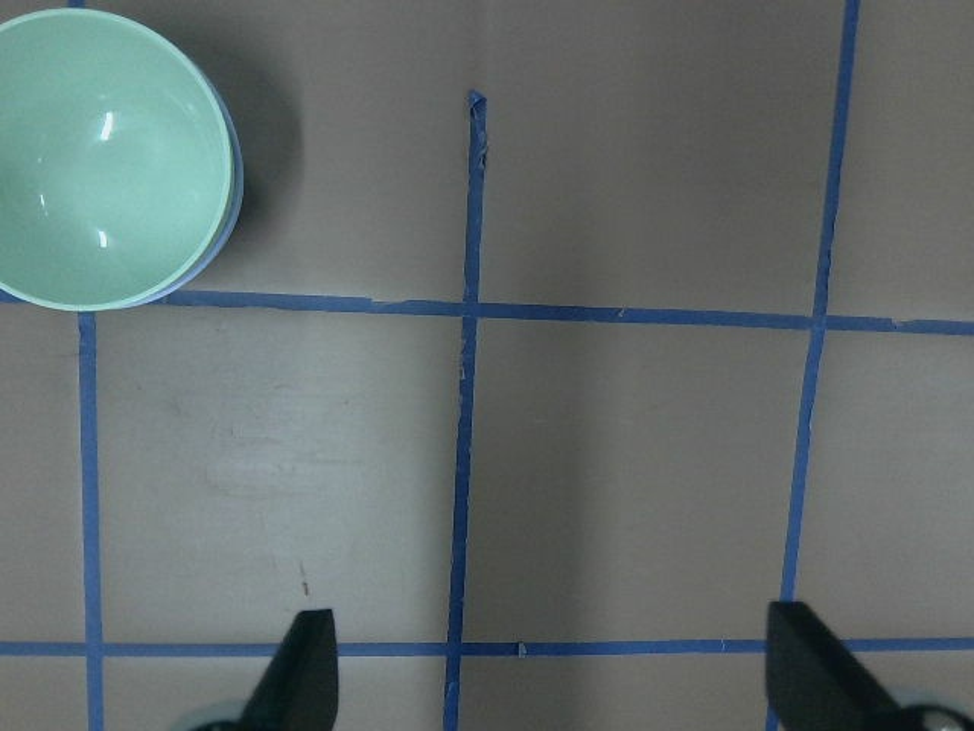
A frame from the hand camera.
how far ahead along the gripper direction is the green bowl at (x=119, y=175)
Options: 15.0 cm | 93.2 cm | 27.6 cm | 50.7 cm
27.6 cm
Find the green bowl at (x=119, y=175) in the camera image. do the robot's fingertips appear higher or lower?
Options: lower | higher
lower
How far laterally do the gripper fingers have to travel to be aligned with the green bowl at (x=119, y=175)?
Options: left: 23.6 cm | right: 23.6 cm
left: 23.6 cm
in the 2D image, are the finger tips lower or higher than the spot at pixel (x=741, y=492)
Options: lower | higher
lower
